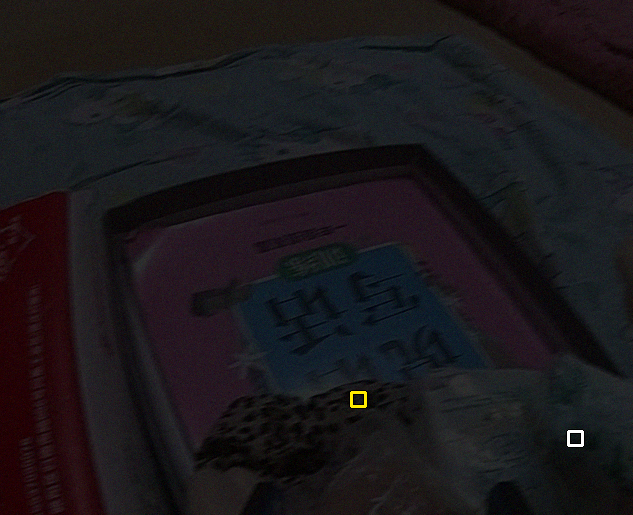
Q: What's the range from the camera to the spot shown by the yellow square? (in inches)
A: I'd say 7.6 in.
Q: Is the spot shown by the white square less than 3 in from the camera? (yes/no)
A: No.
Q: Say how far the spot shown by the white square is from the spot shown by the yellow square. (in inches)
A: 3.9 in
